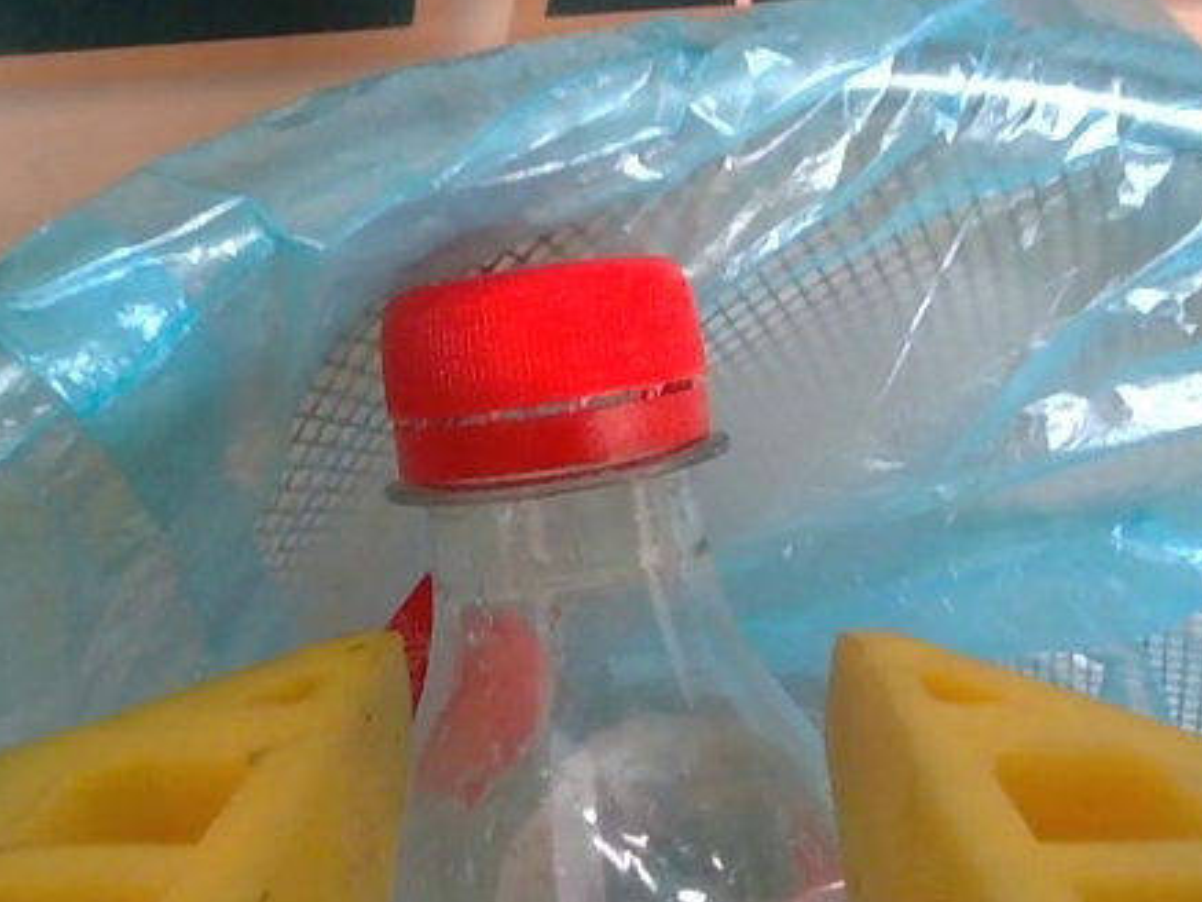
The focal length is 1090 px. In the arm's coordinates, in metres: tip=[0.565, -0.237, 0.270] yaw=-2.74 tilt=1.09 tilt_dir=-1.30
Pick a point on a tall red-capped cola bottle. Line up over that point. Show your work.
Tall red-capped cola bottle: at (620, 779)
Where the gripper would land: (612, 692)
Error right in the image: about 0.002 m
Error up in the image: about -0.006 m
Image right, in the arm's axes = (cos(yaw), sin(yaw)) = (cos(-2.74), sin(-2.74)) = (-0.920, -0.391)
Image up, in the arm's axes = (-sin(yaw), cos(yaw)) = (0.391, -0.920)
Move = error right * image right + error up * image up = 0.002 * (-0.920, -0.391) + (-0.006) * (0.391, -0.920) = (-0.004, 0.005) m
Goal = tip + move = (0.565, -0.237) + (-0.004, 0.005) = (0.561, -0.232) m
Distance to move = sqrt((-0.004)^2 + 0.005^2) = 0.006 m
Lined up before the move (within 0.02 m)? 0.006 < 0.02, so yes
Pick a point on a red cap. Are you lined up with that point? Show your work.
Red cap: at (529, 375)
Where the gripper would land: (612, 692)
Error right in the image: about -0.012 m
Error up in the image: about 0.021 m
Image right, in the arm's axes = (cos(yaw), sin(yaw)) = (cos(-2.74), sin(-2.74)) = (-0.920, -0.391)
Image up, in the arm's axes = (-sin(yaw), cos(yaw)) = (0.391, -0.920)
Move = error right * image right + error up * image up = -0.012 * (-0.920, -0.391) + 0.021 * (0.391, -0.920) = (0.019, -0.015) m
Goal = tip + move = (0.565, -0.237) + (0.019, -0.015) = (0.584, -0.252) m
Distance to move = sqrt(0.019^2 + (-0.015)^2) = 0.024 m
Lined up (within 0.02 m)? 0.024 >= 0.02, so no
